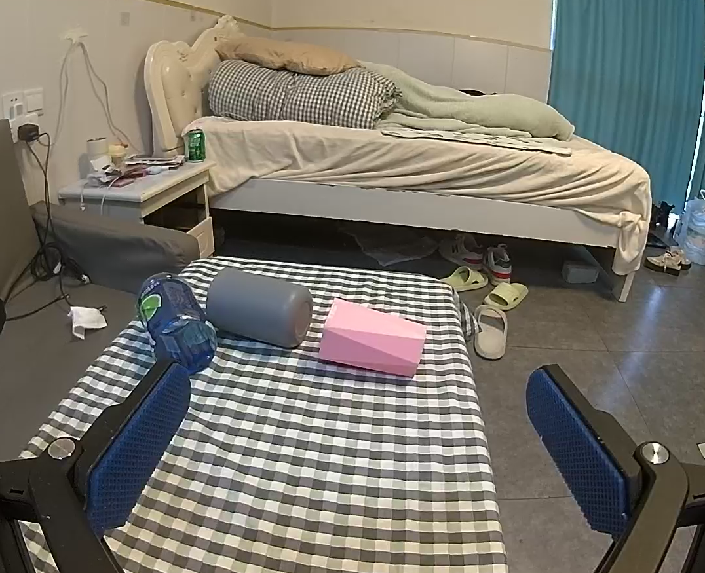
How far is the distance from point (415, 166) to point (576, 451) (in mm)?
1435

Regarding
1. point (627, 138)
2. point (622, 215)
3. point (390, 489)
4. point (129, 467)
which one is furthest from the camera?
point (627, 138)

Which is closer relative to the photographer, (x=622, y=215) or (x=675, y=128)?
(x=622, y=215)

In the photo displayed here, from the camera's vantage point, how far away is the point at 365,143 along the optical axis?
1426 millimetres

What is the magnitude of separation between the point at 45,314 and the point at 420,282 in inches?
32.83

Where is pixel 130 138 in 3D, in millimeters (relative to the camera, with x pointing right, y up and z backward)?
(-921, 586, -1403)

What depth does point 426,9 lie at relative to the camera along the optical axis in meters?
2.32

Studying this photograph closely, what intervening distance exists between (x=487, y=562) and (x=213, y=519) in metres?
0.19

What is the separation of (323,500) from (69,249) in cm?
97.2

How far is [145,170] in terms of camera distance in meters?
1.23

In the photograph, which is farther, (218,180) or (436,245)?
(436,245)

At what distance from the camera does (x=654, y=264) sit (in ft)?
5.95

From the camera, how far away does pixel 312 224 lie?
1.98 m

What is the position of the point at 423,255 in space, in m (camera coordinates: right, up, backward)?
(0.329, 0.141, -1.852)

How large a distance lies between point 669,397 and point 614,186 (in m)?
0.82

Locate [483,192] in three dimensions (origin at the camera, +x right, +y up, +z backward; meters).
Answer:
(0.484, 0.341, -1.412)

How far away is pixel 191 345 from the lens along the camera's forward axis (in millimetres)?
365

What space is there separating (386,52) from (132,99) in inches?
73.35

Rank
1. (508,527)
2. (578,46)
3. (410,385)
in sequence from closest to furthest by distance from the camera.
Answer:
(410,385), (508,527), (578,46)

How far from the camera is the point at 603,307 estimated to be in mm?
1490

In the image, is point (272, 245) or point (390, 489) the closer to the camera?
point (390, 489)

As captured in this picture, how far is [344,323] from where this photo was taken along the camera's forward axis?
383mm

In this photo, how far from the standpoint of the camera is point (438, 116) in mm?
1815
